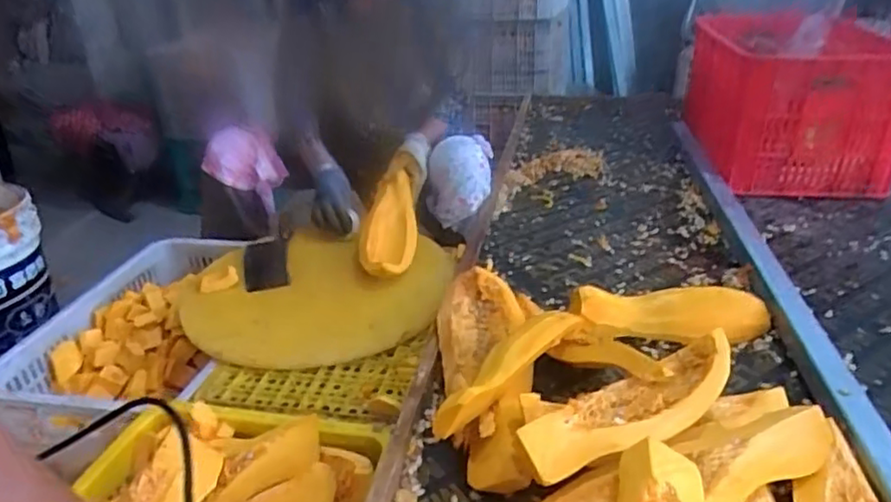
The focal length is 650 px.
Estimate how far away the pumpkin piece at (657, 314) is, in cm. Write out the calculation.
Endpoints: (571, 311), (770, 316)
Real size ≈ 29.7 cm
Apparent size = sqrt((770 - 571)^2 + (316 - 311)^2) = 199 px
Distance from the camera = focal length * real size / apparent size = 650 * 29.7 / 199 = 97.0 cm
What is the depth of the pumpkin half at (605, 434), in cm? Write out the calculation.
Endpoints: (529, 461), (731, 361)
Real size ≈ 25.1 cm
Apparent size = sqrt((731 - 529)^2 + (461 - 361)^2) = 225 px
Distance from the camera = focal length * real size / apparent size = 650 * 25.1 / 225 = 72.5 cm
